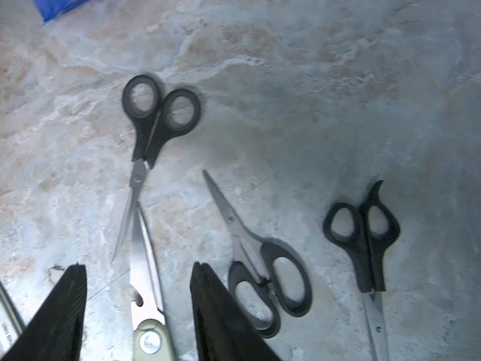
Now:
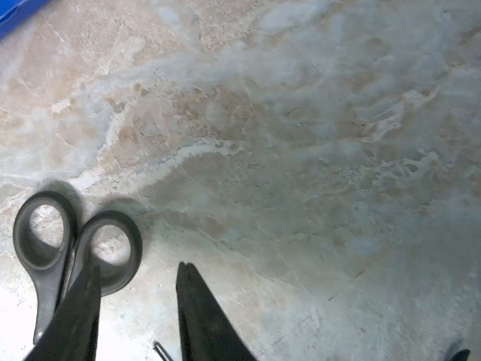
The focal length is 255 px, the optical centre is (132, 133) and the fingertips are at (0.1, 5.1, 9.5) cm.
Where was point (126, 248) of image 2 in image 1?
[189, 114]
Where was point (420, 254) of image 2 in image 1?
[360, 129]
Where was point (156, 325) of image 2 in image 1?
[205, 160]
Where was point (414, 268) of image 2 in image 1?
[356, 137]
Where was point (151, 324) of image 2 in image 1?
[201, 159]
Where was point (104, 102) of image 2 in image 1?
[180, 28]
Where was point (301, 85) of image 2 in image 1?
[299, 29]
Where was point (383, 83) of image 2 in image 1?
[346, 32]
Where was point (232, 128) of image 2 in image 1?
[257, 50]
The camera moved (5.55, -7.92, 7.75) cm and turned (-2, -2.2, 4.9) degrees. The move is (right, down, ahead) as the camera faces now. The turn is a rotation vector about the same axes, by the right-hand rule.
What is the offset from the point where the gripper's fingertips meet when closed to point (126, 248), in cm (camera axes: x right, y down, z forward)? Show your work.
In image 1: (189, 114)
Lens distortion: small
Corrected for the turn = (189, 114) rotated by (2, 2.2, -4.9) degrees = (197, 100)
Parallax in y = 100 - 248 = -148 px
Pixels from centre = 100 - 133 = -33 px
Depth = (focal length · move down - pixels from centre · move ahead) / parallax = (255 · (-7.92) - (-33) · 7.75) / (-148) = (-2019.6 - (-255.75)) / (-148) = -1763.85 / (-148) = 11.9 cm
Right of the camera ≈ -0.3 cm
Down from the camera ≈ 5.0 cm
From the fingertips = (right, down, depth) - fingertips = (-0.3, 5.0, 11.9) - (0.1, 5.1, 9.5) = (-0.4, -0.1, 2.4) cm
If I closed now, would that point be between the fingertips? no
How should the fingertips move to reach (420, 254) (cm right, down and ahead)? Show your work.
In image 1: (360, 129)
Lens distortion: small
Corrected for the turn = (360, 129) rotated by (2, 2.2, -4.9) degrees = (377, 99)
Parallax in y = 99 - 254 = -155 px
Pixels from centre = 99 - 133 = -34 px
Depth = (focal length · move down - pixels from centre · move ahead) / parallax = (255 · (-7.92) - (-34) · 7.75) / (-155) = (-2019.6 - (-263.5)) / (-155) = -1756.1 / (-155) = 11.3 cm
Right of the camera ≈ 12.8 cm
Down from the camera ≈ 5.1 cm
From the fingertips = (right, down, depth) - fingertips = (12.8, 5.1, 11.3) - (0.1, 5.1, 9.5) = (12.7, 0.0, 1.8) cm
If I closed now, would that point be between the fingertips? no
